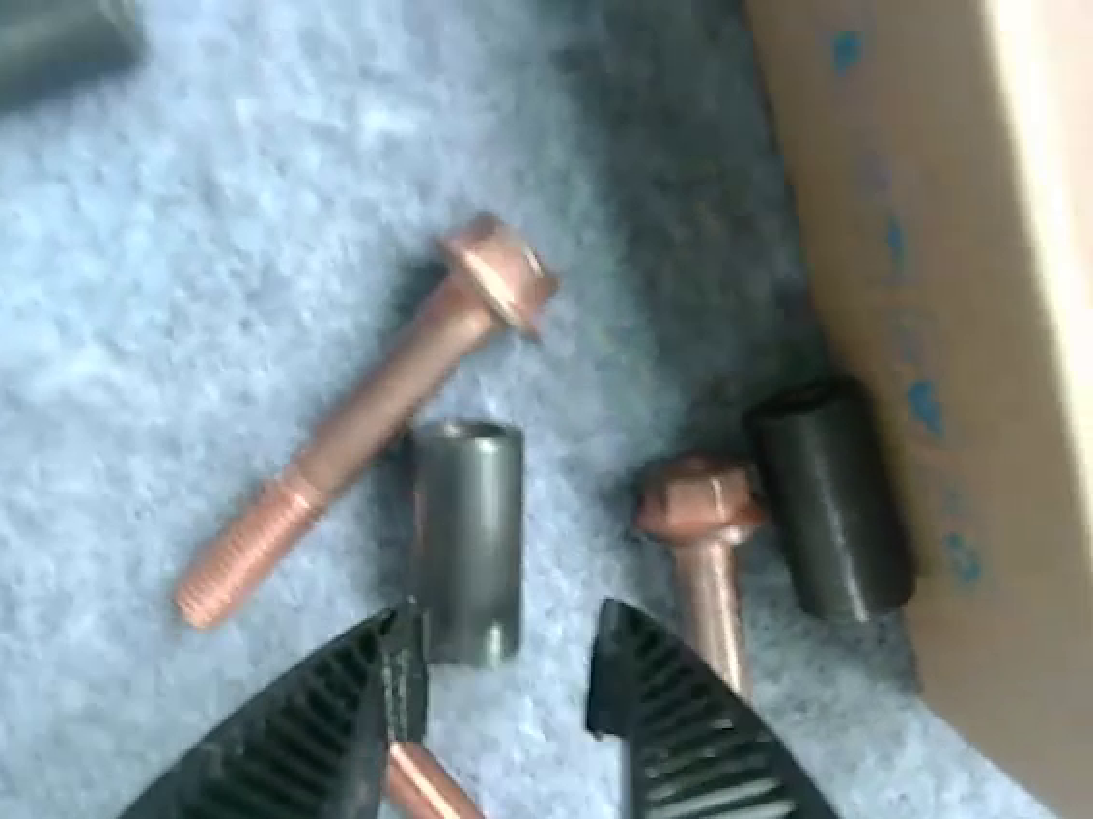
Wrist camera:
**Question:** How far should the jaws open to grab the short grey metal sleeve @ (466, 541) (millimetres)? Tell me briefly.
**Answer:** 16 mm or so.

**Question:** Can you estimate how long the short grey metal sleeve @ (466, 541) is (millimetres)? Tell me briefly.
**Answer:** It's 36 mm long.

**Question:** What's the straight distance from the copper hex-head bolt @ (369, 416) over to the short grey metal sleeve @ (466, 541) (millimetres)? Tell me briefly.
**Answer:** That's roughly 23 mm.

